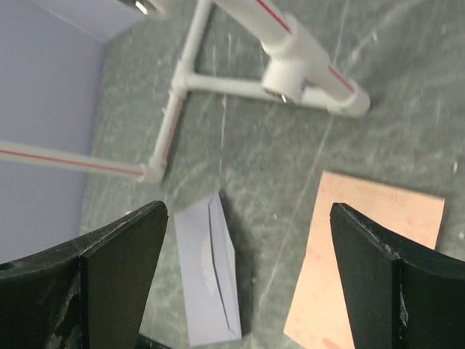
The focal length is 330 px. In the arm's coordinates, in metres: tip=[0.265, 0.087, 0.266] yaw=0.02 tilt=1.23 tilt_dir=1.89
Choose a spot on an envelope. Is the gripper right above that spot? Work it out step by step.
Envelope: at (205, 245)
Going straight down, the gripper lands at: (412, 231)
Offset right in the image: about -0.316 m
Offset up in the image: about -0.010 m
Image right, in the arm's axes = (cos(yaw), sin(yaw)) = (cos(0.02), sin(0.02)) = (1.000, 0.020)
Image up, in the arm's axes = (-sin(yaw), cos(yaw)) = (-0.020, 1.000)
Move = offset right * image right + offset up * image up = -0.316 * (1.000, 0.020) + (-0.010) * (-0.020, 1.000) = (-0.316, -0.016) m
Goal = tip + move = (0.265, 0.087) + (-0.316, -0.016) = (-0.051, 0.071) m
Distance to move = sqrt((-0.316)^2 + (-0.016)^2) = 0.316 m
Lined up (within 0.02 m)? 0.316 >= 0.02, so no
